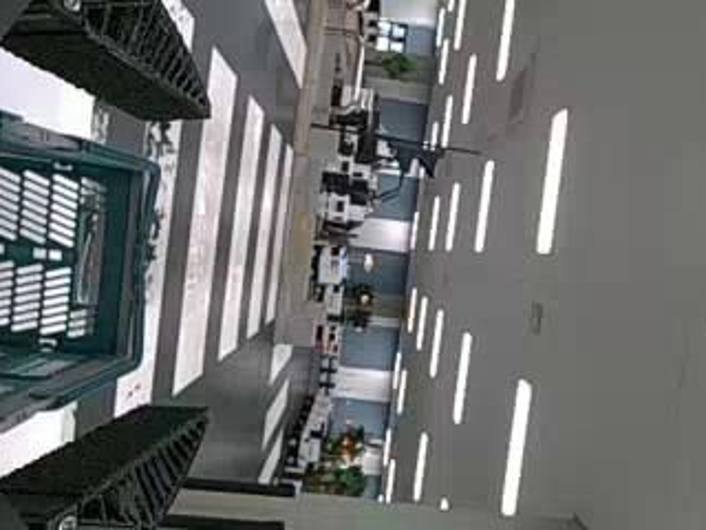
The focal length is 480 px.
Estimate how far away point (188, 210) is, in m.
2.951
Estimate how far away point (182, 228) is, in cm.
287.9
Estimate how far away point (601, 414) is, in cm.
298.8
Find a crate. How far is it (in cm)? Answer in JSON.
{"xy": [73, 204], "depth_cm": 45.0}
